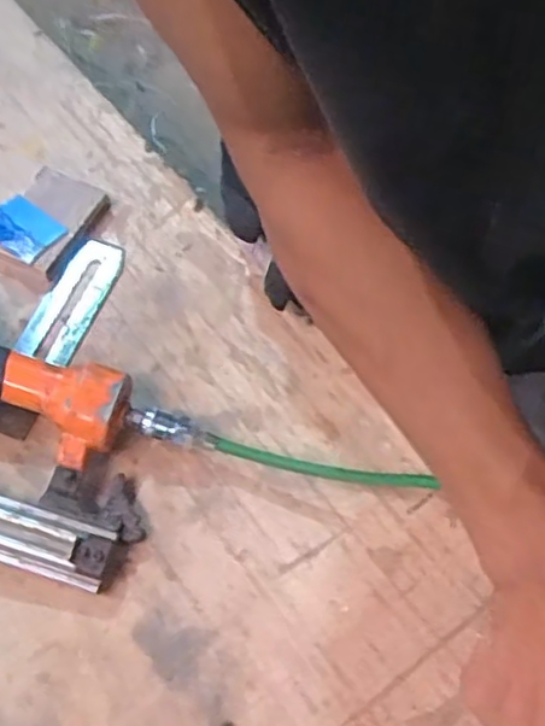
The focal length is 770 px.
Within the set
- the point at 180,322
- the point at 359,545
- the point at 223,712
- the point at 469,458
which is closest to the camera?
the point at 469,458

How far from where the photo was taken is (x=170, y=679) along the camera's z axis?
46.5cm

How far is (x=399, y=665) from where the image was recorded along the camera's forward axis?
475 millimetres

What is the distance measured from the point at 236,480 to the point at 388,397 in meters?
0.179

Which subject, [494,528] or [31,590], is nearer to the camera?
[494,528]

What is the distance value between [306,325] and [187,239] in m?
0.126

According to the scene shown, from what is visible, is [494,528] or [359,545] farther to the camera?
[359,545]

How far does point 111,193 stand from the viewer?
0.638 m

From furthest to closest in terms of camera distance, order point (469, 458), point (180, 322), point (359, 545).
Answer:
point (180, 322) → point (359, 545) → point (469, 458)

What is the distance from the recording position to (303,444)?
546mm

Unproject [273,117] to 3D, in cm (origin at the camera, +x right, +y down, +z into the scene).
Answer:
(0.0, -11.4, 35.2)

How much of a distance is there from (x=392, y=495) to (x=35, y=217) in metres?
0.351

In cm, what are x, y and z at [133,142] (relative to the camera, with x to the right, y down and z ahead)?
(-12.3, -19.5, 66.5)

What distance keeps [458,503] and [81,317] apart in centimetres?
32.8

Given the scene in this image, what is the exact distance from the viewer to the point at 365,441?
0.549 meters

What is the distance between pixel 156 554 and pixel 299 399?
5.92 inches

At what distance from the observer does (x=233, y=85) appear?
342 millimetres

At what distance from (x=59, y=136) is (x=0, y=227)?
12.2 cm

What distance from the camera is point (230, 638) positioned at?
48.0 centimetres

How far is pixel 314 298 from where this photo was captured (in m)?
0.400

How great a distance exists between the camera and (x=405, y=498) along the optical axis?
530 mm

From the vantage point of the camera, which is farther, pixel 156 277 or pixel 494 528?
pixel 156 277

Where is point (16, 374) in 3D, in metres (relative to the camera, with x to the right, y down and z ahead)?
(-0.171, 0.008, 0.502)
